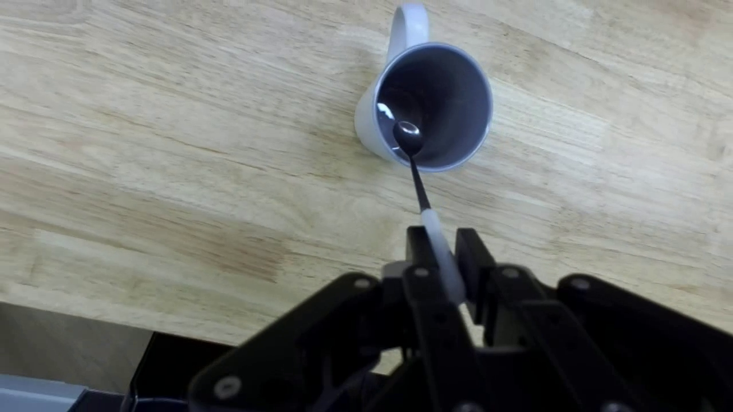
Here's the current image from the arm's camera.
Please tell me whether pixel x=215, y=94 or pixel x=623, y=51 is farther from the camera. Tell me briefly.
As for pixel x=215, y=94 and pixel x=623, y=51, the farther away is pixel x=623, y=51.
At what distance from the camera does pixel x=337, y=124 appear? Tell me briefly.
Measured from the camera, pixel x=337, y=124 is 39.5 centimeters away.
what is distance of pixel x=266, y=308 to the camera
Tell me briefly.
The distance between the lens and pixel x=266, y=308 is 41.0 centimeters.
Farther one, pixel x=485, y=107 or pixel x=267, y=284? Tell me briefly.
Given pixel x=485, y=107 and pixel x=267, y=284, the farther one from the lens is pixel x=267, y=284.
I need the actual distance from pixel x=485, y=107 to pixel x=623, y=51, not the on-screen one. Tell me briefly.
Taking depth into account, pixel x=485, y=107 and pixel x=623, y=51 are 25.8 centimeters apart.
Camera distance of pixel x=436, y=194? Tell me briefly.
The distance from the camera to pixel x=436, y=194 is 42.5 centimeters.
